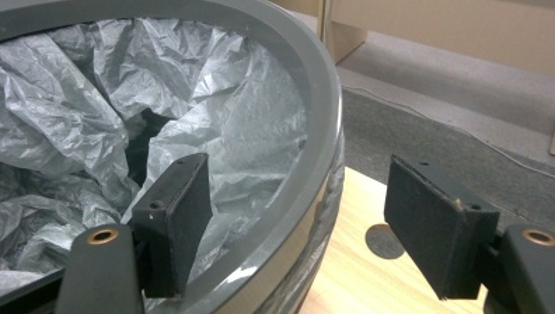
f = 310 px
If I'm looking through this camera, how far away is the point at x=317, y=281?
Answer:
About 35.3 cm
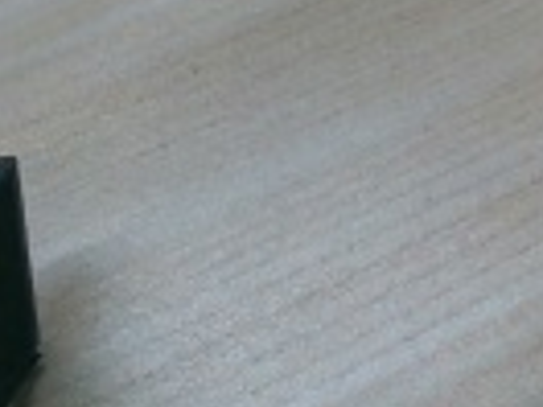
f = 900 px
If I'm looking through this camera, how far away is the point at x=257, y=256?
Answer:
About 10.9 cm
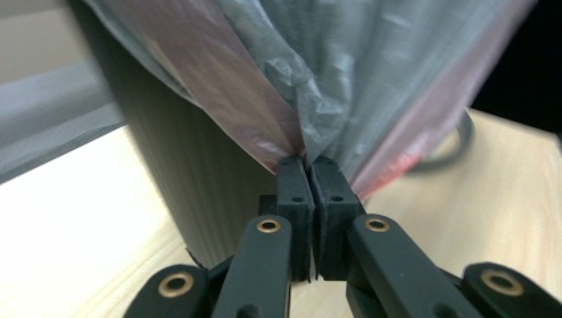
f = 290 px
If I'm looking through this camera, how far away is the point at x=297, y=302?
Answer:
About 26.4 cm
